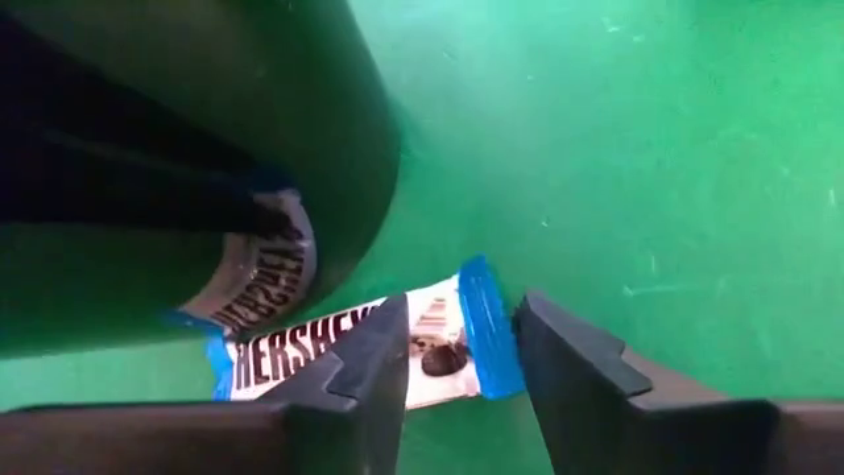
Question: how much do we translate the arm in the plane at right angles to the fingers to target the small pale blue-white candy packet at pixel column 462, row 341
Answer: That's 2 mm left and 6 mm down.

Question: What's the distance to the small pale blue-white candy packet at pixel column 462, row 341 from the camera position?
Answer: It's 107 mm away.

